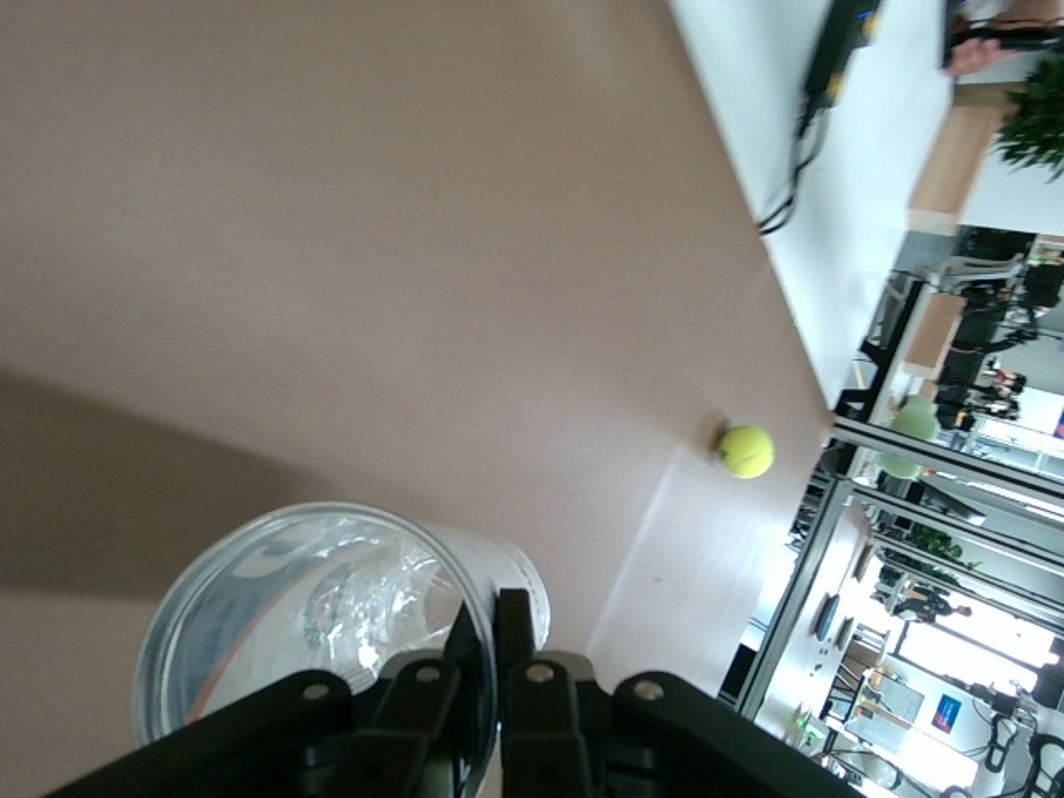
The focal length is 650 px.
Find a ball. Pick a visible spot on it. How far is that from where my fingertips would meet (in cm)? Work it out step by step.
Where the fingertips would meet: pixel (496, 649), depth ≈ 16.4 cm
Ball: pixel (748, 449), depth ≈ 77.8 cm
Ahead = object depth - fingertip depth = 77.8 - 16.4 = 61.4 cm
Right of the fingertips ≈ 26.6 cm
Down from the fingertips ≈ -1.0 cm
Distance = sqrt(ahead^2 + right^2 + down^2) = sqrt(61.4^2 + 26.6^2 + (-1.0)^2) = 66.9 cm
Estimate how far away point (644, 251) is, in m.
0.526
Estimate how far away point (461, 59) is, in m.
0.323
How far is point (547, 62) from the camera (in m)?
0.371
